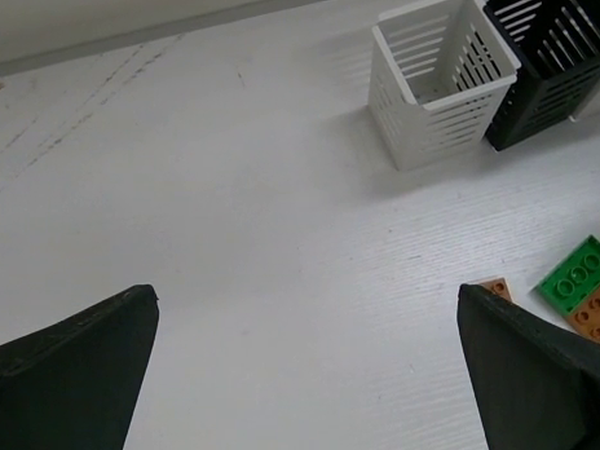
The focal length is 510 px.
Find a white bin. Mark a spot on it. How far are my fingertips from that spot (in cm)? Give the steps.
Where the fingertips would meet: pixel (303, 295), depth ≈ 14.9 cm
White bin: pixel (444, 70), depth ≈ 44.7 cm
Forward = object depth − fingertip depth = 44.7 − 14.9 = 29.8 cm
Right of the fingertips ≈ 11.3 cm
Down from the fingertips ≈ -16.7 cm
Total distance = √(forward² + right² + down²) = √(29.8² + 11.3² + (-16.7)²) = 36.0 cm
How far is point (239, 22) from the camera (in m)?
0.491
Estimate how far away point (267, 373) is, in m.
0.392
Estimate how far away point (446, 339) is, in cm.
39.6
